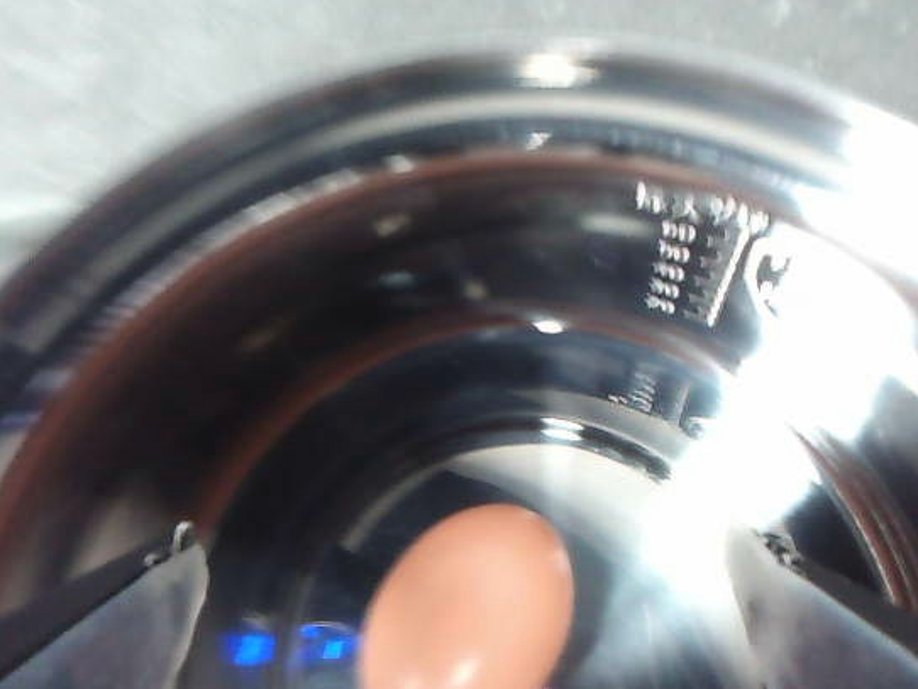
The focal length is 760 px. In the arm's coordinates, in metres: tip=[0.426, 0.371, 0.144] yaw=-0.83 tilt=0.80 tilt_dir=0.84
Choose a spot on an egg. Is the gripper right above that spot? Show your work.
Egg: at (468, 627)
Going straight down, the gripper lands at: (483, 580)
Offset right in the picture ≈ -0.003 m
Offset up in the picture ≈ -0.009 m
Picture right, in the arm's axes = (cos(yaw), sin(yaw)) = (cos(-0.83), sin(-0.83)) = (0.675, -0.738)
Picture up, in the arm's axes = (-sin(yaw), cos(yaw)) = (0.738, 0.675)
Move = offset right · picture right + offset up · picture up = -0.003 · (0.675, -0.738) + (-0.009) · (0.738, 0.675) = (-0.009, -0.004) m
New position = tip + move = (0.426, 0.371) + (-0.009, -0.004) = (0.417, 0.367) m
Length of the move = √((-0.009)² + (-0.004)²) = 0.010 m
Lined up (within 0.02 m)? 0.010 < 0.02, so yes
